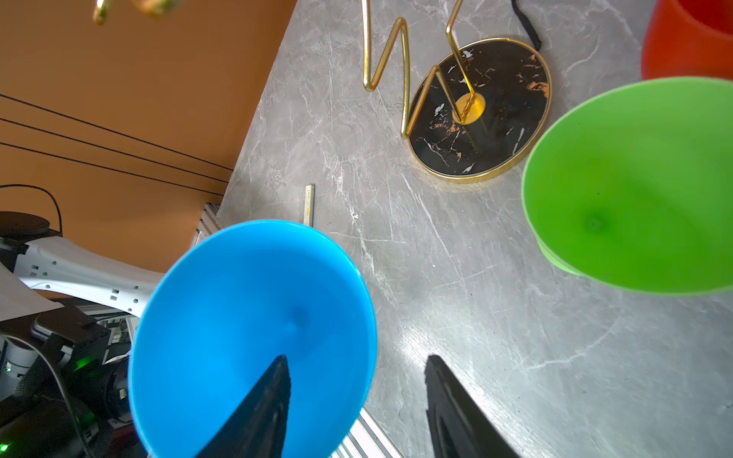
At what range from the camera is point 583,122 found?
0.414ft

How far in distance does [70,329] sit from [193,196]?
465 millimetres

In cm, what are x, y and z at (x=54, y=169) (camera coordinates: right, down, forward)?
(-56.5, -9.4, 47.6)

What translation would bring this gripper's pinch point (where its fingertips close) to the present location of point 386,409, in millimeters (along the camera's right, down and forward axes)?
(34, 170, 231)

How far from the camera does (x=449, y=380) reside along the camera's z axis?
3.17 inches

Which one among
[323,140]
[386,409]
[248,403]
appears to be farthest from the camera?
[323,140]

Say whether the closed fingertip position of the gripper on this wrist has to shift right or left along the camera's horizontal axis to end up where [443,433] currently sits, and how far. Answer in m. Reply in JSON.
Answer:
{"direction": "right", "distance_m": 0.027}

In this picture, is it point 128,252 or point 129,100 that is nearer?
point 129,100

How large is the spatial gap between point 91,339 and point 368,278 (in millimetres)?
304

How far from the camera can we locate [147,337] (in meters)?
0.091

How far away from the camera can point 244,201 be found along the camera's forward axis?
58.5cm

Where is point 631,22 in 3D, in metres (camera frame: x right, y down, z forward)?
(0.255, -0.175, 0.240)

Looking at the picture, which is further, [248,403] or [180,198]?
[180,198]

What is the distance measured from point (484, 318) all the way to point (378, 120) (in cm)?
29.0

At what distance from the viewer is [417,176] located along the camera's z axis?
0.345m

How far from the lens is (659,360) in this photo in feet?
0.666

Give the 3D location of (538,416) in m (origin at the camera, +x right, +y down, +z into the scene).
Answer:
(0.168, 0.168, 0.240)

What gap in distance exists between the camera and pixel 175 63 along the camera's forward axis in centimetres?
52.6

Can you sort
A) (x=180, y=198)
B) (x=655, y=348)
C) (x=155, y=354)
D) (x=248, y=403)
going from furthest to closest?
(x=180, y=198) → (x=655, y=348) → (x=155, y=354) → (x=248, y=403)

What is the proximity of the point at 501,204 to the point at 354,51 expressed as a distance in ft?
1.133

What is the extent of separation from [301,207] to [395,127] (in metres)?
0.212

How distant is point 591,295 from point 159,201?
2.606 ft

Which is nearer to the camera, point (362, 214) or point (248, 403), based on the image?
point (248, 403)

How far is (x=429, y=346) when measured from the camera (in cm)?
30.6

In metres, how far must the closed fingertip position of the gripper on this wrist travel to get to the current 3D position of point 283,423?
0.030

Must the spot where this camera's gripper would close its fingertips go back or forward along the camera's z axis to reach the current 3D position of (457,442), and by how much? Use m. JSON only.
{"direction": "back", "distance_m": 0.023}

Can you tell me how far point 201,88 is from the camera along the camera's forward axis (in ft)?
1.886
